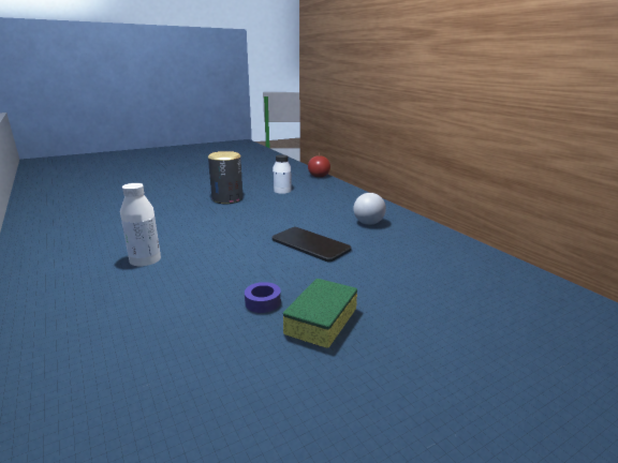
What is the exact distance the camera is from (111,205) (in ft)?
3.15

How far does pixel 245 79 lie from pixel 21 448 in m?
1.48

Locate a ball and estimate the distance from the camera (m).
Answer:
[369,208], 0.817 m

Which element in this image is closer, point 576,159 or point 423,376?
point 423,376

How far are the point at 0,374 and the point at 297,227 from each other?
1.664 ft

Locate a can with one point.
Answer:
(225, 177)

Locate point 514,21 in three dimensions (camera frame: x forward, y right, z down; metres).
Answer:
(0.895, 0.453, -0.462)

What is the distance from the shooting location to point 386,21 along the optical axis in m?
1.24

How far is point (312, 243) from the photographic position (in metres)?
0.75

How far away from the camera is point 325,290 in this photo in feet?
1.81

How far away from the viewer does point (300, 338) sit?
506 mm

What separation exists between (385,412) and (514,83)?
828 millimetres

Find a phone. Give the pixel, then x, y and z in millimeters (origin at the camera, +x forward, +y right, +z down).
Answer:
(312, 243), at (750, 7, 23)

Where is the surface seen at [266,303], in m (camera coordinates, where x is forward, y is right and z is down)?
(0.559, -0.057, 0.099)

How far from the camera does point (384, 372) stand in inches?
17.98

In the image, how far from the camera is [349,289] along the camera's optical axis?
555 millimetres

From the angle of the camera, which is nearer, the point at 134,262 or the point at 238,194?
the point at 134,262

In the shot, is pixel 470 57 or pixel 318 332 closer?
pixel 318 332

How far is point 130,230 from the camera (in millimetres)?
662

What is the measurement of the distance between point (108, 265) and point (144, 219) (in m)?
0.11
